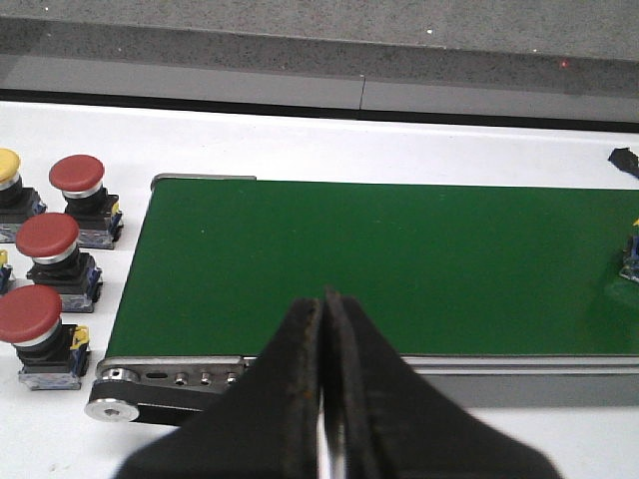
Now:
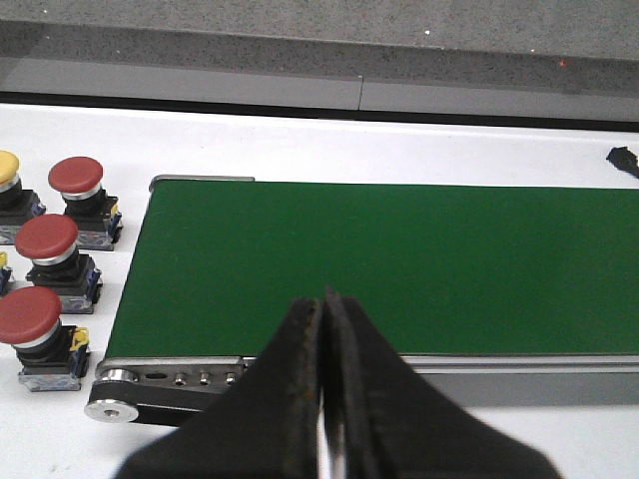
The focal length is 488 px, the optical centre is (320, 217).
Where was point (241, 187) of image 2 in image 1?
[242, 185]
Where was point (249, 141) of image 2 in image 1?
[250, 140]
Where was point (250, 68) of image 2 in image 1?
[251, 67]
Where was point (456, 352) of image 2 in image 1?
[458, 353]
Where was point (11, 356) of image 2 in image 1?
[11, 355]
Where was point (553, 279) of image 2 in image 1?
[555, 280]
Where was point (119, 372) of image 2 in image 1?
[119, 372]
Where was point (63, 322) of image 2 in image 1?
[63, 321]
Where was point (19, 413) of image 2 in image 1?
[19, 412]
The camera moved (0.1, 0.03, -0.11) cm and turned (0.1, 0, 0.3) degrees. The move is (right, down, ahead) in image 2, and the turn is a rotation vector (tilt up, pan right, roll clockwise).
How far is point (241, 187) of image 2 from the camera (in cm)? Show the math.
Match in image 1: (242, 185)
Lens distortion: small
With the camera's turn undone = (242, 185) rotated by (-0.1, 0, -0.3) degrees = (242, 186)
Parallax in x = 242 - 241 = 1 px, too small to triangulate
Estimated depth ~ 37.5 cm
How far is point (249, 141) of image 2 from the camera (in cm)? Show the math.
Match in image 1: (250, 140)
Lens distortion: small
With the camera's turn undone = (250, 140) rotated by (-0.1, 0, -0.3) degrees = (250, 141)
Parallax in x = 250 - 249 = 1 px, too small to triangulate
Estimated depth ~ 52.4 cm
